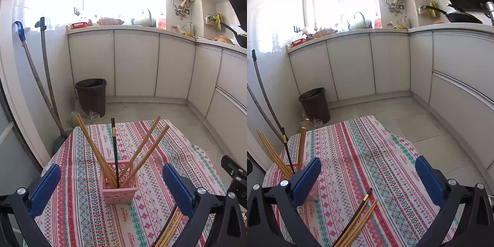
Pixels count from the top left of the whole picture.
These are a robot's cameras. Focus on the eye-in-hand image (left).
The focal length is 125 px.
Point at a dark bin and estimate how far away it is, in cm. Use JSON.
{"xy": [92, 95], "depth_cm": 89.4}
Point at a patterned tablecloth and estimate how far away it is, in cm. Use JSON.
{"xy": [92, 220], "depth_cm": 24.5}
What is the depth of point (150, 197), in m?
0.293
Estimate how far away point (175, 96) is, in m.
1.185
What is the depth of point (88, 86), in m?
1.055
